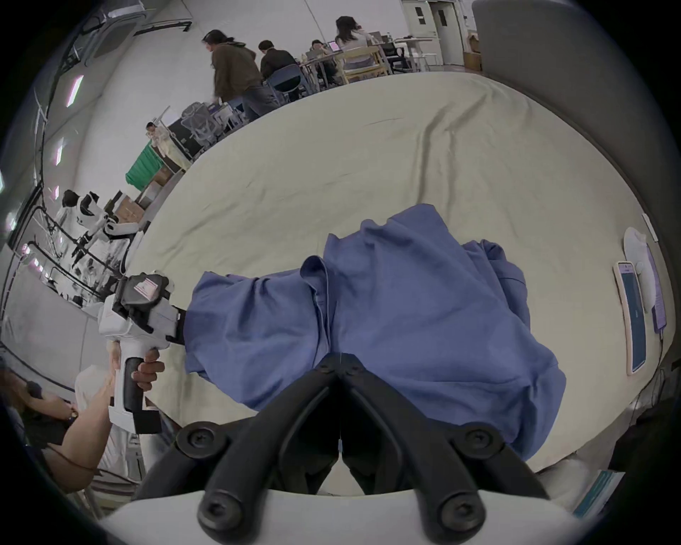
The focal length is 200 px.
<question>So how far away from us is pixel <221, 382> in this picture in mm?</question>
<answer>177 millimetres</answer>
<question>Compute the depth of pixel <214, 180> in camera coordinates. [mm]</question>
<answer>596 millimetres</answer>
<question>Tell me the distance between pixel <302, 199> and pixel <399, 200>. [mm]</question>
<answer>163 millimetres</answer>
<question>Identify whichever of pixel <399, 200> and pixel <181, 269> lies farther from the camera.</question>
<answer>Pixel <181, 269></answer>
